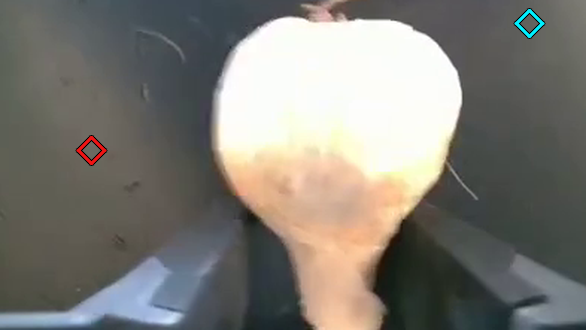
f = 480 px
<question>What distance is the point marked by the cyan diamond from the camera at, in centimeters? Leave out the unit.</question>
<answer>11.6</answer>
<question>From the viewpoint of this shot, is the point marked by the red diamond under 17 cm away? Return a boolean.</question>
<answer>True</answer>
